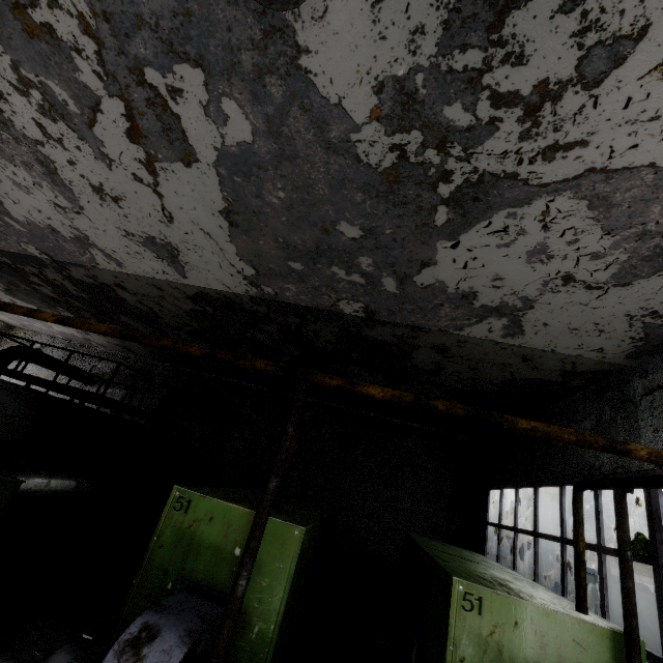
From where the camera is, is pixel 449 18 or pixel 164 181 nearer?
pixel 449 18

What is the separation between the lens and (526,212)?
3795mm

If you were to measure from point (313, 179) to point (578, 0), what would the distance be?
2.73 m

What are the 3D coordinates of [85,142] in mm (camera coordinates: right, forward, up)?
(-3441, 4637, 2644)

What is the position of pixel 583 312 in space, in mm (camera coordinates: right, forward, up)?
(3852, 5062, 293)

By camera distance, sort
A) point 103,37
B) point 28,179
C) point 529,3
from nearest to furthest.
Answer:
point 529,3 < point 103,37 < point 28,179

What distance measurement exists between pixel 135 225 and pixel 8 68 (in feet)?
8.39

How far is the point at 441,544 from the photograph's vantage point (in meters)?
8.44

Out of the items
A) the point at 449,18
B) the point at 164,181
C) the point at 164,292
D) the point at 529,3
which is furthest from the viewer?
the point at 164,292

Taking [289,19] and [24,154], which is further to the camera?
[24,154]

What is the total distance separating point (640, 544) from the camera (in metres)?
16.3

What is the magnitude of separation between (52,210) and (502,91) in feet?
25.9

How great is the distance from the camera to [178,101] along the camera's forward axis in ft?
12.1

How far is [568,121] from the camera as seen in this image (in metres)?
2.89

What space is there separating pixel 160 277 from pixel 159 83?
5.12 metres

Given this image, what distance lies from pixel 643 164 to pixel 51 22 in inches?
230

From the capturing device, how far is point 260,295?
7441 mm

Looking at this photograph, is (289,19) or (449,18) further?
(289,19)

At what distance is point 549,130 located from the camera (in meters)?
2.98

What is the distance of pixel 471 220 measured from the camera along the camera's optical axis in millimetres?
4086

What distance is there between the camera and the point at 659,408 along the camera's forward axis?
207 inches

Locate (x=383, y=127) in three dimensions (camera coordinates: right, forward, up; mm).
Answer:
(530, 3361, 2064)

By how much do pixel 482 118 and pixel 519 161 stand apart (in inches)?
23.9
